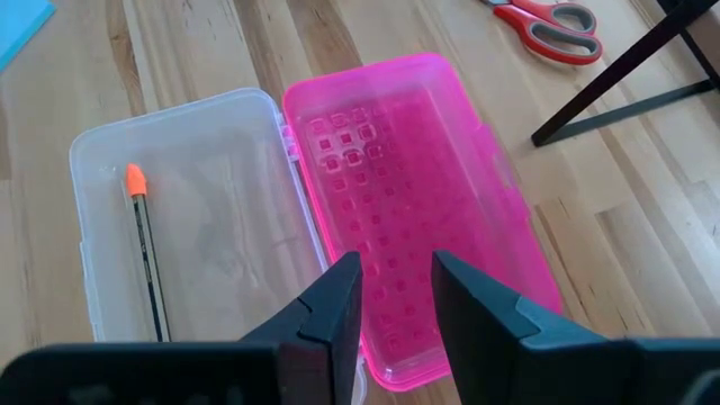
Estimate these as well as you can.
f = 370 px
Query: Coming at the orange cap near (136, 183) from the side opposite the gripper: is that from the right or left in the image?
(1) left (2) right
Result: (1) left
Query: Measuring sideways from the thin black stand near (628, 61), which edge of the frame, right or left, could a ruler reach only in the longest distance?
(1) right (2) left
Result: (2) left
